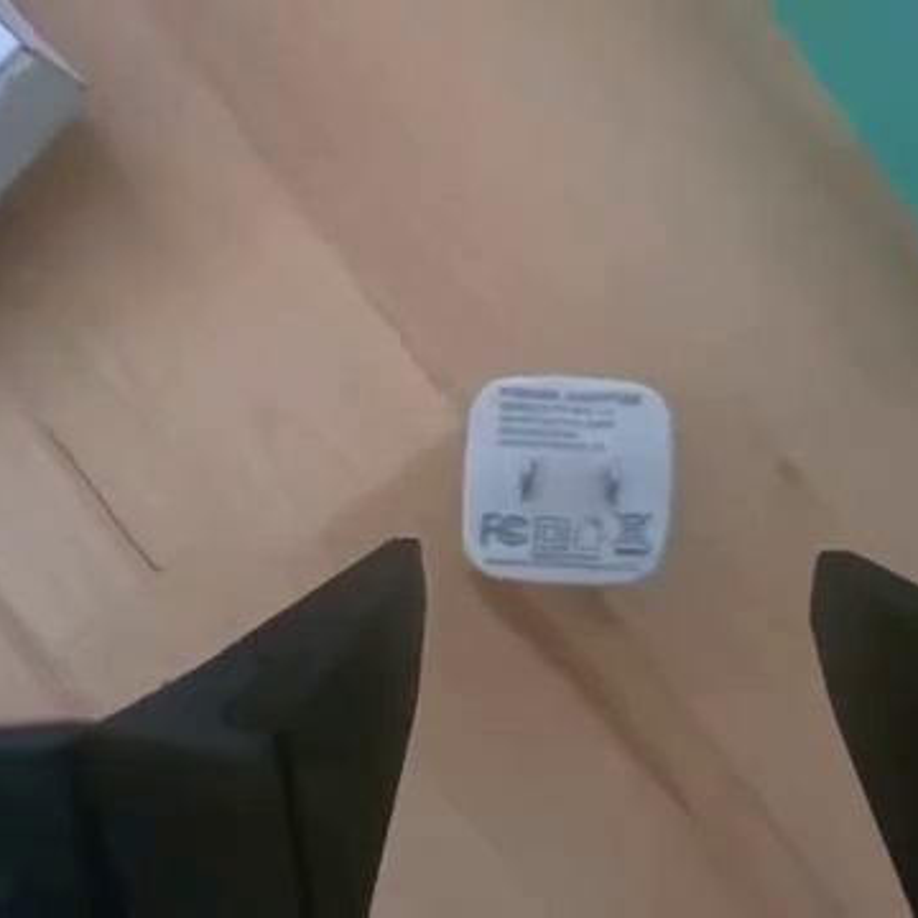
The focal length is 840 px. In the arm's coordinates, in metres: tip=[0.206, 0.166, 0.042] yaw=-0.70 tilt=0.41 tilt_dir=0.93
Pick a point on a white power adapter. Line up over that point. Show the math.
White power adapter: at (567, 485)
Spot straight below the gripper: (632, 585)
Offset right in the picture ~ -0.009 m
Offset up in the picture ~ 0.016 m
Picture right, in the arm's axes = (cos(yaw), sin(yaw)) = (cos(-0.70), sin(-0.70)) = (0.765, -0.644)
Picture up, in the arm's axes = (-sin(yaw), cos(yaw)) = (0.644, 0.765)
Move = offset right * picture right + offset up * picture up = -0.009 * (0.765, -0.644) + 0.016 * (0.644, 0.765) = (0.003, 0.018) m
New position = tip + move = (0.206, 0.166) + (0.003, 0.018) = (0.209, 0.184) m
Distance to move = sqrt(0.003**2 + 0.018**2) = 0.018 m
Lined up before the move (within 0.02 m)? 0.018 < 0.02, so yes
